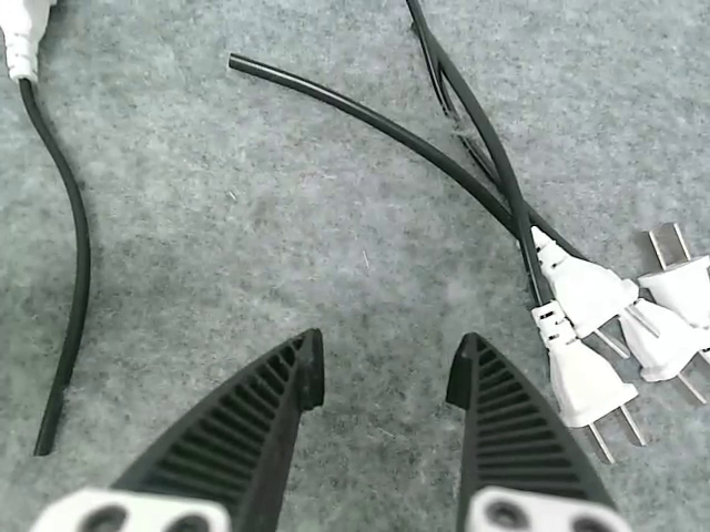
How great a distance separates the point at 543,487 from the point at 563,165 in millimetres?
152

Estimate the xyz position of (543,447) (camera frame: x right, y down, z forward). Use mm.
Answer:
(32, 33, 91)

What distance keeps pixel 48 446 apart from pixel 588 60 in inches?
9.87

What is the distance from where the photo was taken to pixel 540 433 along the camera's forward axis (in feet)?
0.308

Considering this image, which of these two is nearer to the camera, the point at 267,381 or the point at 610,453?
the point at 267,381

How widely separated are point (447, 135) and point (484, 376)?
11.4 centimetres

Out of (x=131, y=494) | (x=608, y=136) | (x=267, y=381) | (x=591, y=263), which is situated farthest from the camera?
(x=608, y=136)

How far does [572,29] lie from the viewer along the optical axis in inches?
9.00

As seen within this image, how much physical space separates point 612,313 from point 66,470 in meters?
0.174

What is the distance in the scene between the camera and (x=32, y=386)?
0.482 ft

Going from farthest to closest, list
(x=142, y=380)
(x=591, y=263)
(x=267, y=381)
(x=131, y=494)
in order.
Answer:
(x=591, y=263) > (x=142, y=380) > (x=267, y=381) > (x=131, y=494)

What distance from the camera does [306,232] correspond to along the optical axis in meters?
0.175

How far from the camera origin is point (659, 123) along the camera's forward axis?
0.218 metres

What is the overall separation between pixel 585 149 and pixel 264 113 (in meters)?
0.130

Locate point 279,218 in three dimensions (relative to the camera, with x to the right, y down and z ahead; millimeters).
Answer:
(-30, -17, 175)

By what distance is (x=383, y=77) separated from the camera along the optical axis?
202mm

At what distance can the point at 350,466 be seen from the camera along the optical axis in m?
0.153

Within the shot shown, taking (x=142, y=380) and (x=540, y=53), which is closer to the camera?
(x=142, y=380)

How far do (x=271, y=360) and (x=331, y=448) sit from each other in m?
0.053

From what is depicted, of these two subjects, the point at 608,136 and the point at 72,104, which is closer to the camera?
the point at 72,104

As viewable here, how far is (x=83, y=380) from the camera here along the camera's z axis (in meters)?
0.149

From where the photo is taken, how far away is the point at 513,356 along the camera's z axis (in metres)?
0.172

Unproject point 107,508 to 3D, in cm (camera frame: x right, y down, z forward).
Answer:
(-3.7, 3.4, 7.1)
